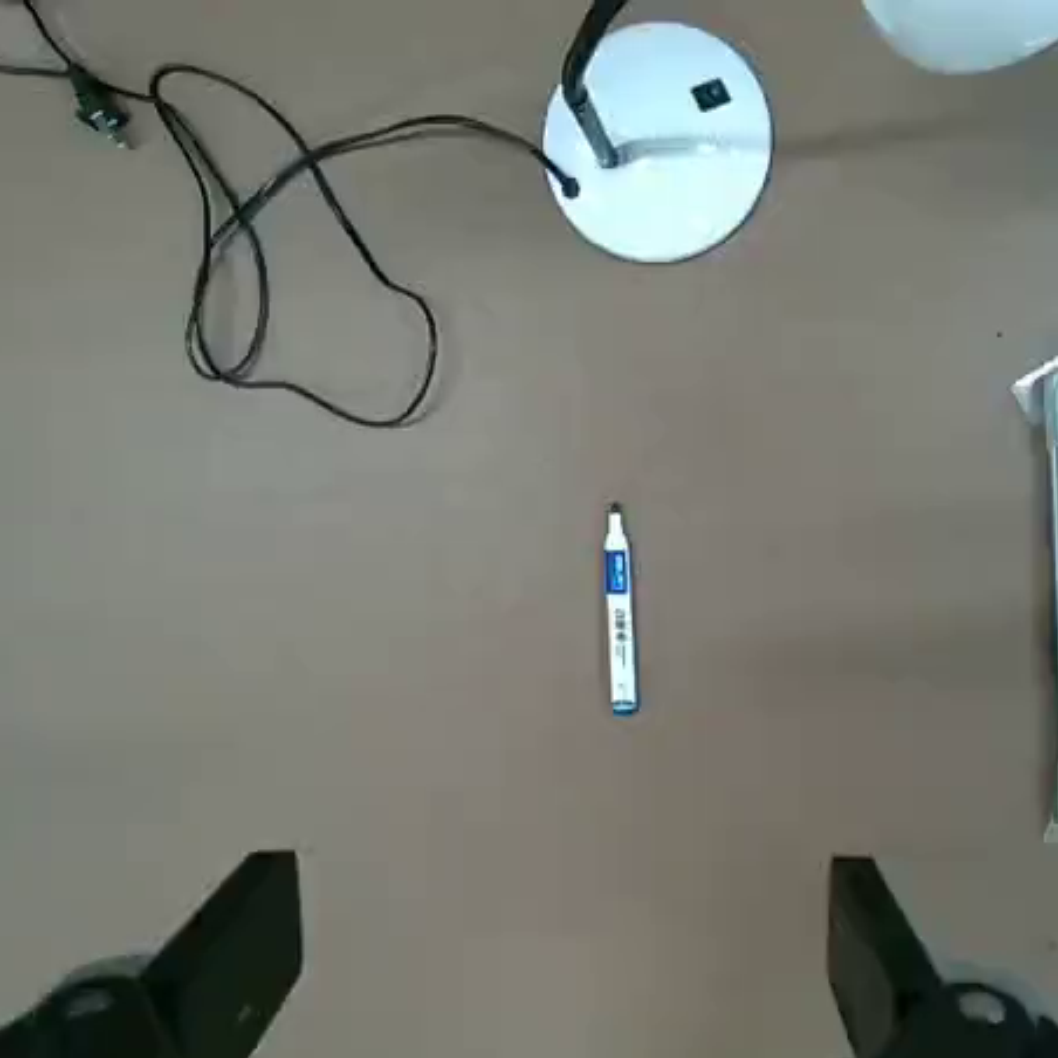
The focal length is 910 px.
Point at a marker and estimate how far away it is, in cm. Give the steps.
Pixel: (621, 616)
Edge pixels: (613, 504), (626, 714)
Size in pixels = √((626 - 613)² + (714 - 504)²) = 210 px
True size ≈ 13.6 cm
Depth = focal length · true size / size in pixels = 910 · 13.6 / 210 = 58.9 cm
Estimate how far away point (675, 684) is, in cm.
59.5
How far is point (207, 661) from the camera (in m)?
0.61
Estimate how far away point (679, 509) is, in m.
0.58
